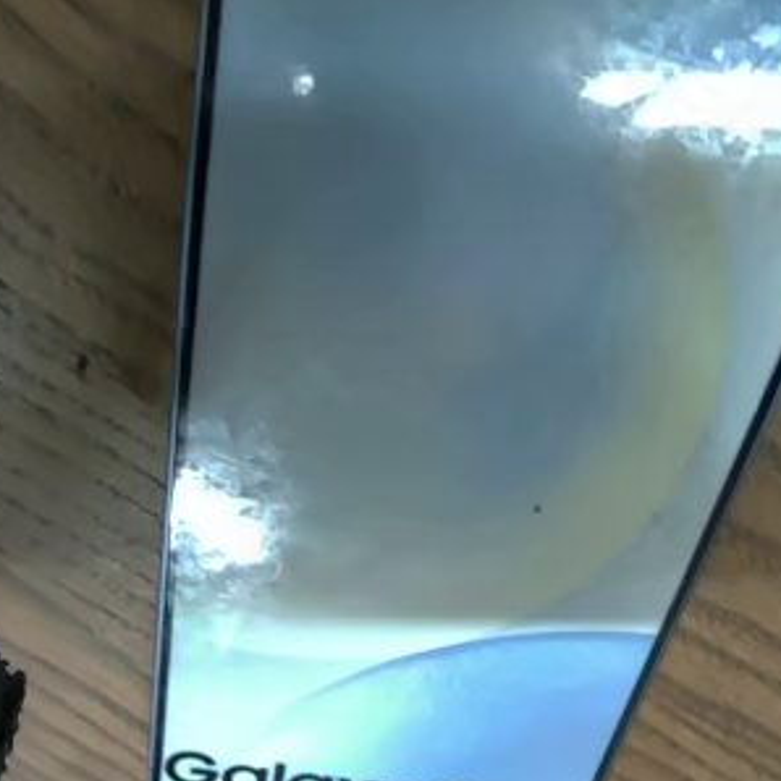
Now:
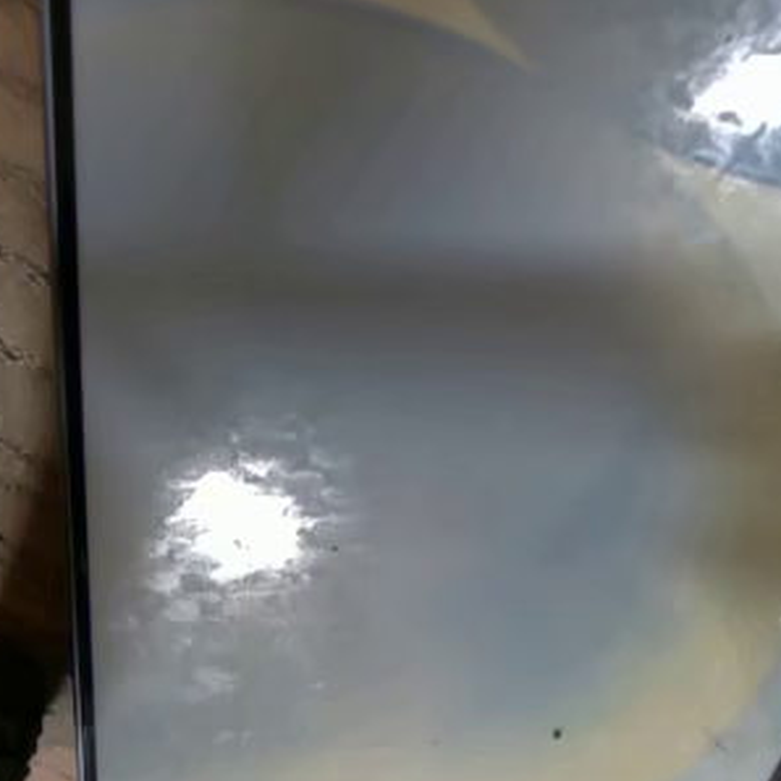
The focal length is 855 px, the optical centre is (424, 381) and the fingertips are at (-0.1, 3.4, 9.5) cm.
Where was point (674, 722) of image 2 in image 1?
[624, 501]
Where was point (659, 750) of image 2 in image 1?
[614, 525]
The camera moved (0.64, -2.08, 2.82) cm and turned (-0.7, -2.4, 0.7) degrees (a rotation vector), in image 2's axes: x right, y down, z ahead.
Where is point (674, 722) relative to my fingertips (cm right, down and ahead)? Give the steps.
Same point in image 1: (624, 501)
Lens distortion: small
Corrected for the turn = (624, 501) rotated by (0.7, 2.4, -0.7) degrees = (663, 489)
Parallax in y = 489 - 722 = -233 px
Pixels from centre = 489 - 381 = 108 px
Depth = (focal length · move down - pixels from centre · move ahead) / parallax = (855 · (-2.08) - 108 · 2.82) / (-233) = (-1778.4 - 304.56) / (-233) = -2082.96 / (-233) = 8.9 cm
Right of the camera = (x - centre x) · depth / focal length = (674 - 424) · 8.9 / 855 = 2.6 cm
Down from the camera = (y - centre y) · depth / focal length = (722 - 381) · 8.9 / 855 = 3.5 cm
From the fingertips = (right, down, depth) - fingertips = (2.6, 3.5, 8.9) - (-0.1, 3.4, 9.5) = (2.7, 0.1, -0.6) cm
Is that point where the fingertips would close? maybe
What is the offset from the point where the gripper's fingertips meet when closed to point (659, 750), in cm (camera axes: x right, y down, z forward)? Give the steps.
Same point in image 1: (614, 525)
Lens distortion: small
Corrected for the turn = (614, 525) rotated by (0.7, 2.4, -0.7) degrees = (653, 513)
Parallax in y = 513 - 750 = -237 px
Pixels from centre = 513 - 381 = 132 px
Depth = (focal length · move down - pixels from centre · move ahead) / parallax = (855 · (-2.08) - 132 · 2.82) / (-237) = (-1778.4 - 372.24) / (-237) = -2150.64 / (-237) = 9.1 cm
Right of the camera = (x - centre x) · depth / focal length = (659 - 424) · 9.1 / 855 = 2.5 cm
Down from the camera = (y - centre y) · depth / focal length = (750 - 381) · 9.1 / 855 = 3.9 cm
From the fingertips = (right, down, depth) - fingertips = (2.5, 3.9, 9.1) - (-0.1, 3.4, 9.5) = (2.6, 0.5, -0.4) cm
Is that point where the fingertips would close? maybe
